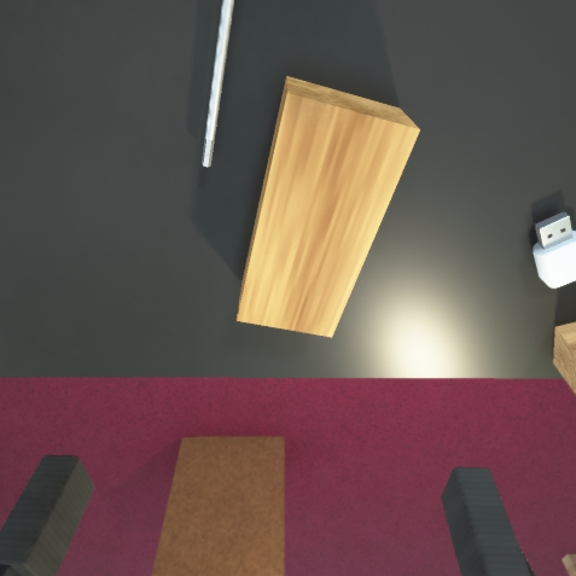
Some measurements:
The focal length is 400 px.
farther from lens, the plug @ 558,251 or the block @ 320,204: plug
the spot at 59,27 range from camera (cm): 13.2
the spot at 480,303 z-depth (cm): 20.1
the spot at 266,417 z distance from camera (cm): 155.8
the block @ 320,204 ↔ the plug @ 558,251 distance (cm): 11.1
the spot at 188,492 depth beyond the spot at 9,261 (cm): 125.7
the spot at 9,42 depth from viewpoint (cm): 13.5
